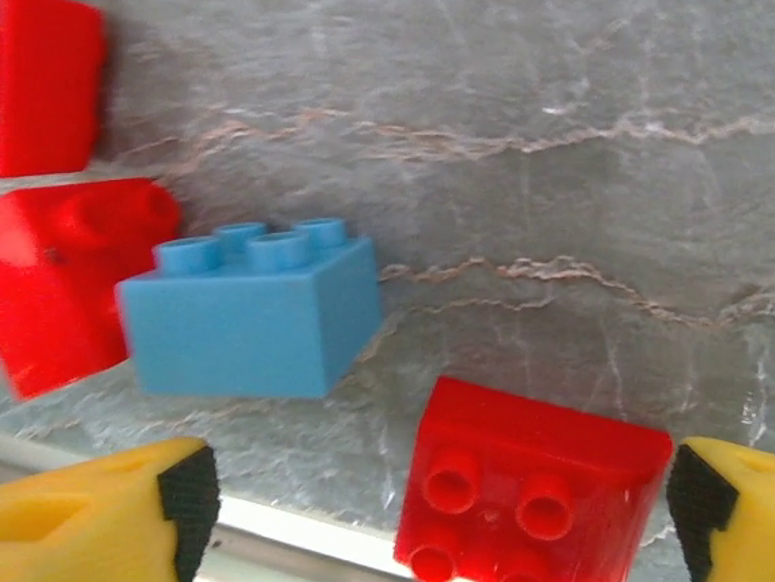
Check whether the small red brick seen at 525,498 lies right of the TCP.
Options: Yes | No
Yes
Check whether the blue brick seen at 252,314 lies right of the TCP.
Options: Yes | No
No
